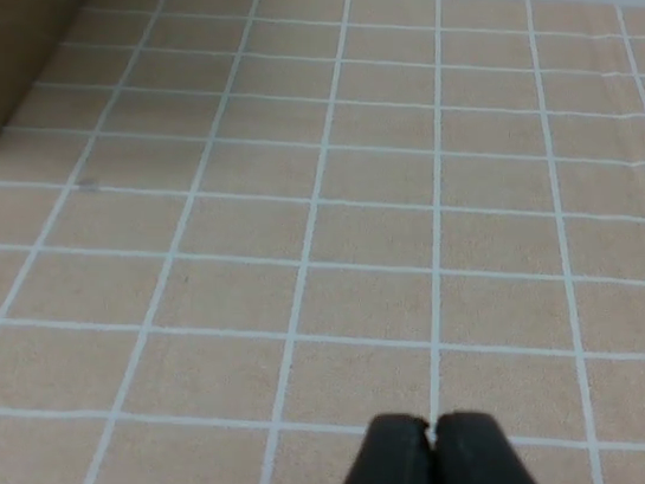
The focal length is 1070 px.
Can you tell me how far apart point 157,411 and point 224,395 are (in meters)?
0.02

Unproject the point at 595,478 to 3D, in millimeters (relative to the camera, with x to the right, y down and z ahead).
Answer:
(78, 68, 305)

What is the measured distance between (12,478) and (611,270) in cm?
21.0

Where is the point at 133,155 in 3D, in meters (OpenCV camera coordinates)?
(-0.077, -0.035, 0.443)

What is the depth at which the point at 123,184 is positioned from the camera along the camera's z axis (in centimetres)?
42.7

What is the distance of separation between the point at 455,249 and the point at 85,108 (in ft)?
0.60

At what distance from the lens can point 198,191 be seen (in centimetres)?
42.2

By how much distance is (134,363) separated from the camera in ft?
1.13

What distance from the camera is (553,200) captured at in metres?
0.42

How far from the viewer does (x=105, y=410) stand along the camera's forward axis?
32.8 cm

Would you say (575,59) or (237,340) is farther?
(575,59)

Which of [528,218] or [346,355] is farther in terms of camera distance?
[528,218]

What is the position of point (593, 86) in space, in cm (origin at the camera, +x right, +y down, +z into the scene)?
(12.6, -7.2, 49.0)

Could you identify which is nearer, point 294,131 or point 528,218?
point 528,218

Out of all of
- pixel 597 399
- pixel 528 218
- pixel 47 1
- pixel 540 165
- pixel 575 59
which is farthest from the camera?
pixel 575 59

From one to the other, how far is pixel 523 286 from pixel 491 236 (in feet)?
0.10

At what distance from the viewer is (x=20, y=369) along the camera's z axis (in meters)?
0.34

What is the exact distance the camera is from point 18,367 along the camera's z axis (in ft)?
1.13

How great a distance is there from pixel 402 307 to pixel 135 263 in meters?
0.10

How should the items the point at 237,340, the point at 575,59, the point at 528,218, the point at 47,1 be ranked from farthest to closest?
the point at 575,59 > the point at 47,1 > the point at 528,218 > the point at 237,340

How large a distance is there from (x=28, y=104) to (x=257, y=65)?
10.3 cm

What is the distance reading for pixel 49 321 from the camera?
361mm

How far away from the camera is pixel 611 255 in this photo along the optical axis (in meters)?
0.39
